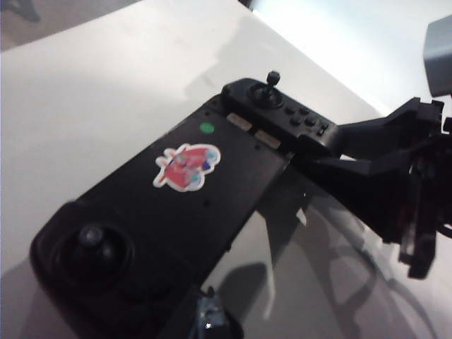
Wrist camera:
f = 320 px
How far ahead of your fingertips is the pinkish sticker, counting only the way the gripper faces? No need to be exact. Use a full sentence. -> Along the tool axis, the pinkish sticker sits beyond the tool tip by 0.12 m.
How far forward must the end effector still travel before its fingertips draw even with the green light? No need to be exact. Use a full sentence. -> Projected onto the approach axis, the distance from the fingertips to the green light comes to 0.16 m.
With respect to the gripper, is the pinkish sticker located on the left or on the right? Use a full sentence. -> To grasp the pinkish sticker, the jaws have to slide left.
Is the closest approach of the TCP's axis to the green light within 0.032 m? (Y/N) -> Y.
